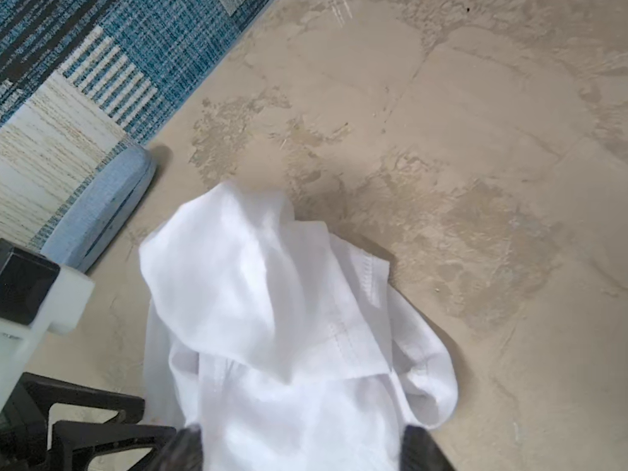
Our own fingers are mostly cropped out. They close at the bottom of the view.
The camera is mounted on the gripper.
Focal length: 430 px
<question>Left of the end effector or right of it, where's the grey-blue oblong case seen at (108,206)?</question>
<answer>Looks like left.</answer>
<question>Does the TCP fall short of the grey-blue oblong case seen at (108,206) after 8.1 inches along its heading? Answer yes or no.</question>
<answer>Yes</answer>
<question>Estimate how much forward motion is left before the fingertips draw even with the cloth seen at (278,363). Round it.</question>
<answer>Approximately 10 centimeters.</answer>
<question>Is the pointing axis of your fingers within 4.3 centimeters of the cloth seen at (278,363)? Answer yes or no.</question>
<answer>No</answer>
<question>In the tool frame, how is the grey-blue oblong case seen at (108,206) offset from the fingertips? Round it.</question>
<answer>Move the gripper 19 centimeters to the left, 10 centimeters down and 33 centimeters forward.</answer>
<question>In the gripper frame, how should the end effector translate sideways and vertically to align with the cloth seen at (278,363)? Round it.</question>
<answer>The sideways and vertical offset from the gripper's axis to the cloth seen at (278,363) is 1 centimeter to the left and 7 centimeters down.</answer>
